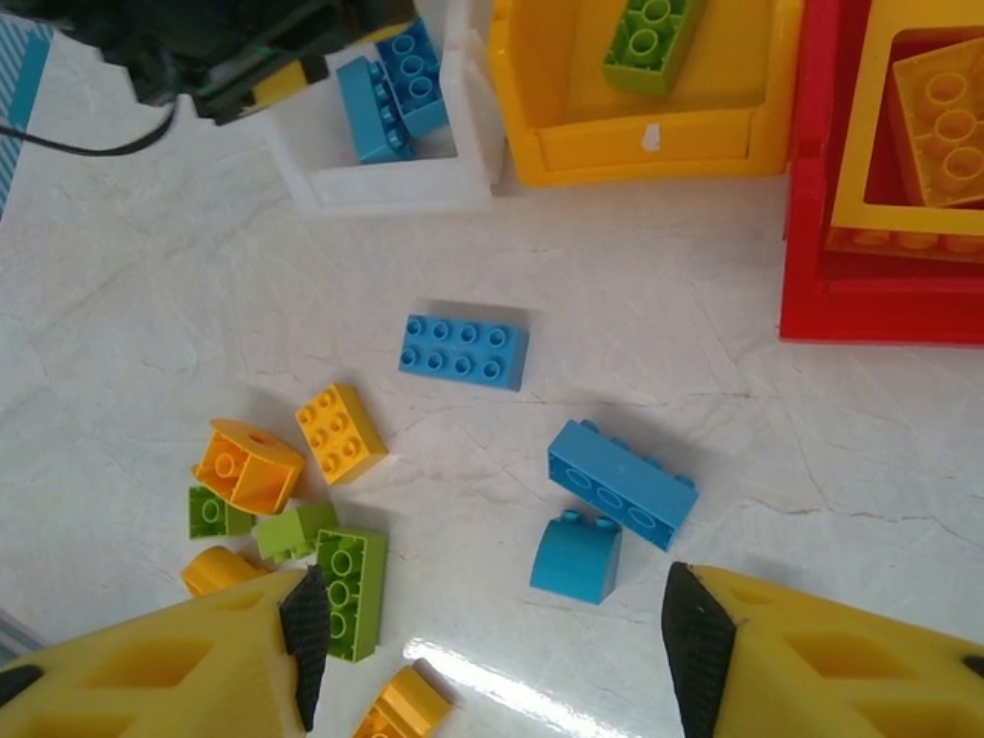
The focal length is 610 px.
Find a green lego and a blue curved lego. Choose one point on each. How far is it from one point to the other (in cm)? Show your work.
Green lego: pixel (652, 39), depth ~ 28.8 cm
Blue curved lego: pixel (575, 557), depth ~ 26.4 cm
Difference in the image plane ~ 24.4 cm
Depth difference = 28.8 - 26.4 = 2.4 cm
Distance = sqrt(difference in the image plane**2 + depth difference**2) = sqrt(24.4**2 + 2.4**2) = 24.5 cm
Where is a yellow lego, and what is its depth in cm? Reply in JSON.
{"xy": [938, 108], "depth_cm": 23.2}
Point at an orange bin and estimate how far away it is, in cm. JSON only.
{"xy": [646, 139], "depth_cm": 26.3}
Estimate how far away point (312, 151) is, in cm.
34.6
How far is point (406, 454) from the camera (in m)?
0.34
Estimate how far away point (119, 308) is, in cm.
45.1
